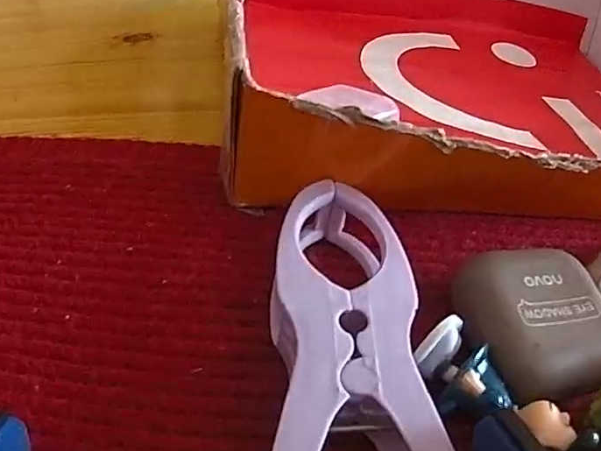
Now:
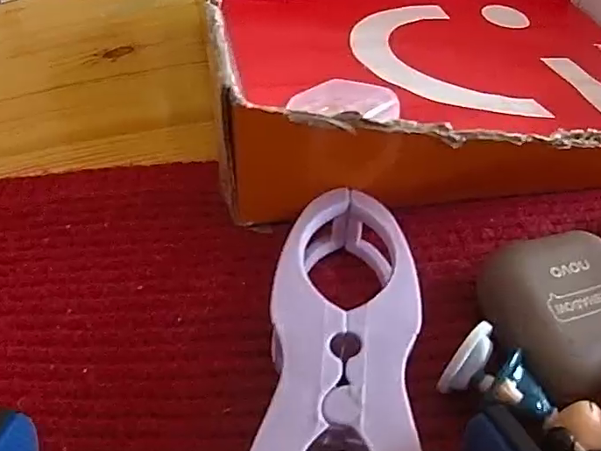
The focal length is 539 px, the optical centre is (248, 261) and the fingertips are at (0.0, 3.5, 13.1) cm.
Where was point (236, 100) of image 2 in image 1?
[247, 81]
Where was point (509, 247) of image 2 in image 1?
[487, 256]
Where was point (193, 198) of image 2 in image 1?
[190, 176]
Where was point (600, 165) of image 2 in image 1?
[584, 194]
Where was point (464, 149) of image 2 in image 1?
[454, 155]
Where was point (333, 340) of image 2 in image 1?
[342, 316]
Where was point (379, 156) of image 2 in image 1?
[374, 154]
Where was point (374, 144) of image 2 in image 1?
[370, 141]
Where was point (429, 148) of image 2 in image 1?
[421, 151]
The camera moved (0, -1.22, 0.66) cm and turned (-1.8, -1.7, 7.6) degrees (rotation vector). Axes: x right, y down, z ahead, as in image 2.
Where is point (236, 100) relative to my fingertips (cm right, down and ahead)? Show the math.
Same point in image 1: (247, 81)
Lens distortion: small
With the camera's turn undone = (247, 81) rotated by (1.8, 1.7, -7.6) degrees = (238, 63)
Parallax in y = 63 - 100 = -37 px
Pixels from centre = 63 - 261 = -198 px
Depth = (focal length * move down - pixels from centre * move ahead) / parallax = (539 * (-1.22) - (-198) * 0.66) / (-37) = (-657.58 - (-130.68)) / (-37) = -526.9 / (-37) = 14.2 cm
Right of the camera ≈ -0.3 cm
Down from the camera ≈ -4.4 cm
From the fingertips = (right, down, depth) - fingertips = (-0.3, -4.4, 14.2) - (0.0, 3.5, 13.1) = (-0.3, -7.9, 1.1) cm
Between the fingers? no
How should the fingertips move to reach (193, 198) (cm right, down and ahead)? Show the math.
Same point in image 1: (190, 176)
Lens distortion: small
With the camera's turn undone = (190, 176) rotated by (1.8, 1.7, -7.6) degrees = (194, 166)
Parallax in y = 166 - 198 = -32 px
Pixels from centre = 166 - 261 = -95 px
Depth = (focal length * move down - pixels from centre * move ahead) / parallax = (539 * (-1.22) - (-95) * 0.66) / (-32) = (-657.58 - (-62.7)) / (-32) = -594.88 / (-32) = 18.6 cm
Right of the camera = (x - centre x) * depth / focal length = (193 - 248) * 18.6 / 539 = -1.9 cm
Down from the camera = (y - centre y) * depth / focal length = (198 - 261) * 18.6 / 539 = -2.2 cm
From the fingertips = (right, down, depth) - fingertips = (-1.9, -2.2, 18.6) - (0.0, 3.5, 13.1) = (-1.9, -5.7, 5.5) cm
Between the fingers? no
